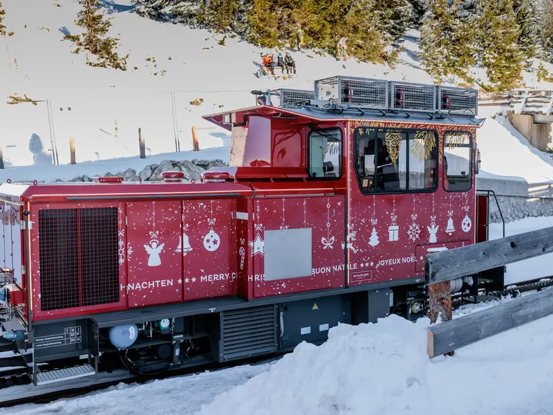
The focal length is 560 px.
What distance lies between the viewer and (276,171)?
8376mm

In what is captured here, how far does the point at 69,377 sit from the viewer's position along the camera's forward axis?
6204 mm

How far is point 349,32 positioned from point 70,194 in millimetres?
34711

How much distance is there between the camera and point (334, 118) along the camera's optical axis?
25.9 feet

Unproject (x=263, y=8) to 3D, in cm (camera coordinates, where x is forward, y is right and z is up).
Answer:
(3440, -79, 1230)

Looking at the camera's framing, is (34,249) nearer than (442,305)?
No

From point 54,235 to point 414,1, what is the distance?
2076 inches

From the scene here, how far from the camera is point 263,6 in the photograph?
1354 inches

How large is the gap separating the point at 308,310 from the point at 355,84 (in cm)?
344

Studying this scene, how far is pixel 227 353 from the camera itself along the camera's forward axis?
7.26m

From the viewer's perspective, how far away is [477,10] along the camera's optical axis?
48.8 m

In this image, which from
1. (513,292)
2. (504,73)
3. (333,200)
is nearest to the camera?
(333,200)

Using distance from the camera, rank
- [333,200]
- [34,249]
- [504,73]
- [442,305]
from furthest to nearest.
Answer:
[504,73]
[333,200]
[34,249]
[442,305]

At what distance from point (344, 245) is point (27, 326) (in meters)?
4.32

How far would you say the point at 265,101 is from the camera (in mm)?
9022

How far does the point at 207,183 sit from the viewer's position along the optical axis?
766 cm

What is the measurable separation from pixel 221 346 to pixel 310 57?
101ft

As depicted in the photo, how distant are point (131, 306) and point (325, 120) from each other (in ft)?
12.0

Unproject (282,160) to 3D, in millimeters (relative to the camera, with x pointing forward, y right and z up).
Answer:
(8494, 89, 713)

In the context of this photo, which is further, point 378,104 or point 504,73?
point 504,73

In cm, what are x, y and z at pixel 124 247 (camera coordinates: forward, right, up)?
(684, -187, -49)

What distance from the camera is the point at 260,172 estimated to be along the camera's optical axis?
8.28m

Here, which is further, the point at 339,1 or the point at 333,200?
the point at 339,1
